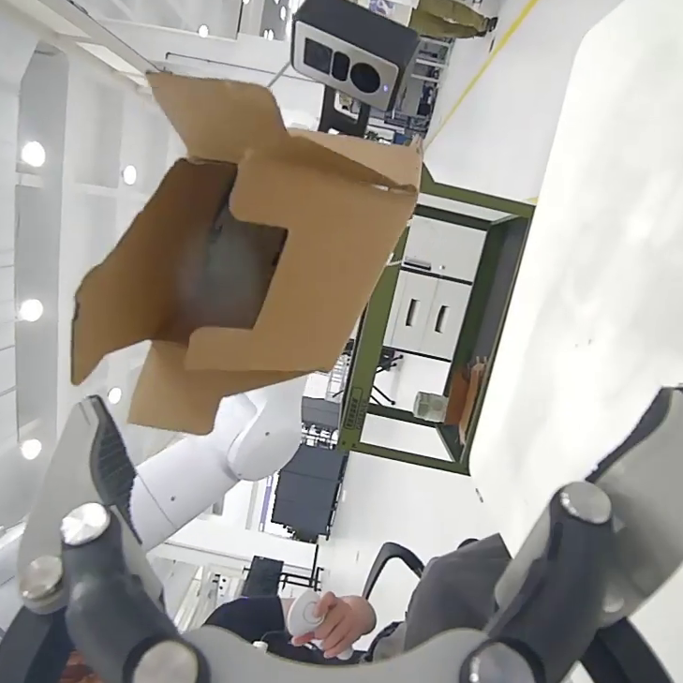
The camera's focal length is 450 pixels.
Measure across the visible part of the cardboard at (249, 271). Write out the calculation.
Actual size: about 8.0 cm
Endpoints: (127, 231), (361, 309)
Apparent size = sqrt((361 - 127)^2 + (309 - 231)^2) = 247 px
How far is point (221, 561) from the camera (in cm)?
558.2
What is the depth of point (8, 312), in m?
4.244
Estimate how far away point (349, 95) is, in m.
0.257
